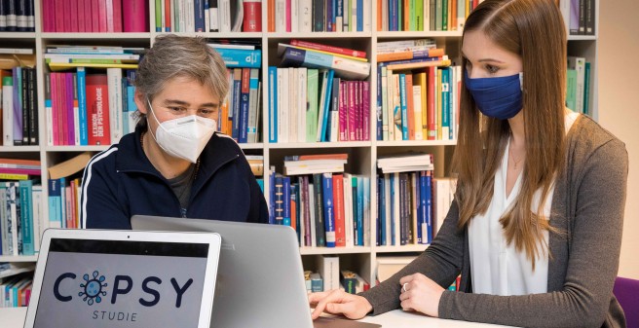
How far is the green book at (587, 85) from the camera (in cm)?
278.1
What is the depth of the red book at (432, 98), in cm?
278.5
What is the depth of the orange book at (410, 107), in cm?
277.7
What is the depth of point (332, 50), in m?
2.711
